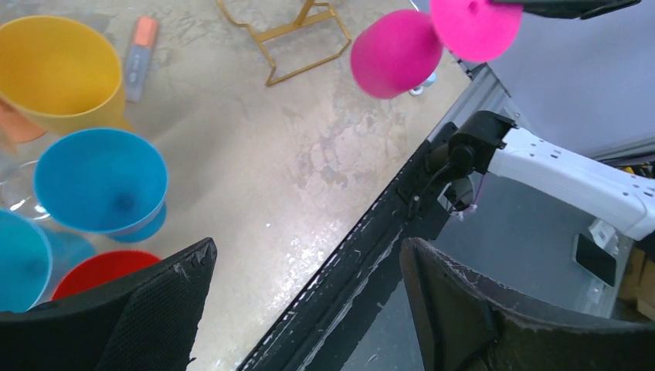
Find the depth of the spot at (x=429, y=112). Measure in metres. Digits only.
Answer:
0.63
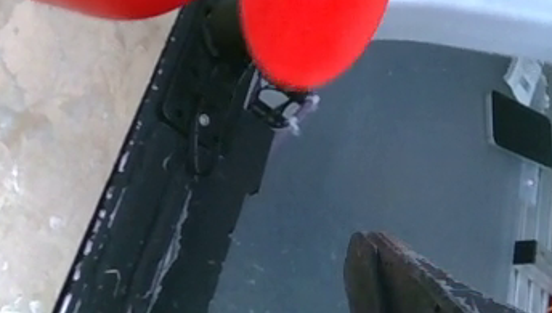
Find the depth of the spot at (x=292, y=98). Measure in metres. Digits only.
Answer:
0.62
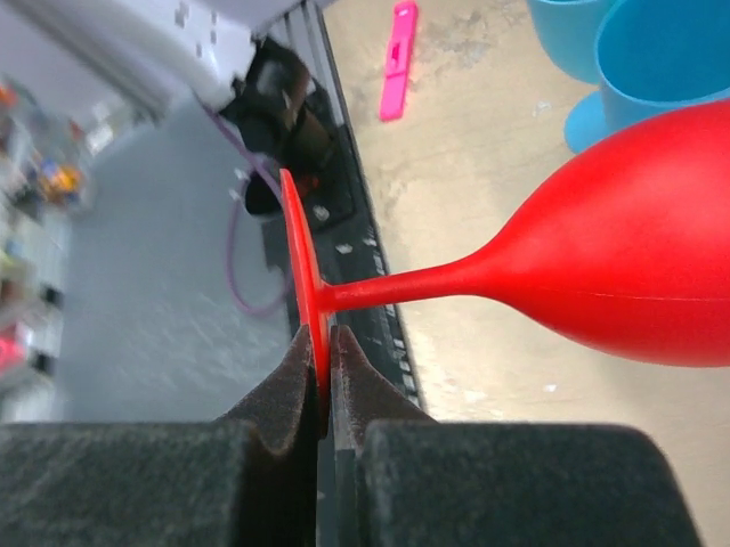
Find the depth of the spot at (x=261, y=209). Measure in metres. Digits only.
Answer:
0.57
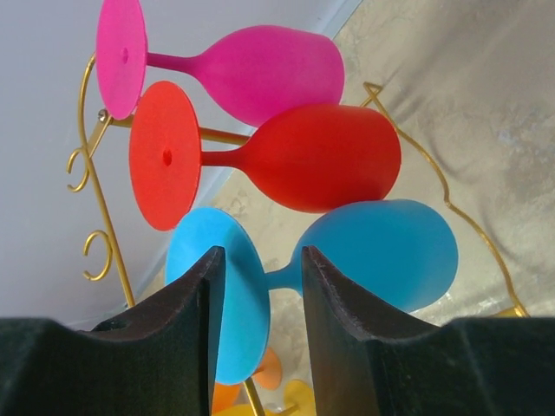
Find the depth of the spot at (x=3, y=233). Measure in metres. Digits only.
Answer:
0.56
